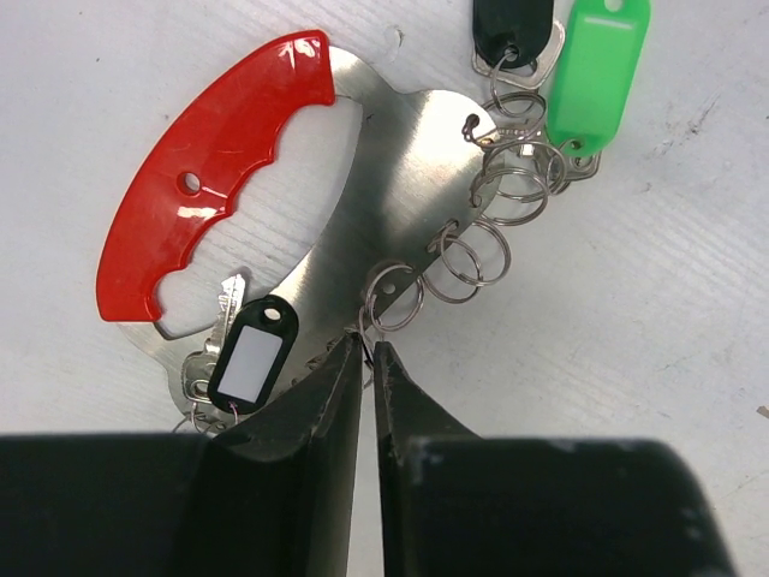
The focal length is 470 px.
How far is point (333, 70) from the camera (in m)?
0.139
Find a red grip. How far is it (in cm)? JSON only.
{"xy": [222, 138], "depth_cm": 14.4}
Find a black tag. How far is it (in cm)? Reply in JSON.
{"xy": [508, 27], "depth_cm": 13.3}
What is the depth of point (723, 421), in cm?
19.1
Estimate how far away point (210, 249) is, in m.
0.160
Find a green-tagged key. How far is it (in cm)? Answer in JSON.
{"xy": [607, 29], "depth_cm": 13.5}
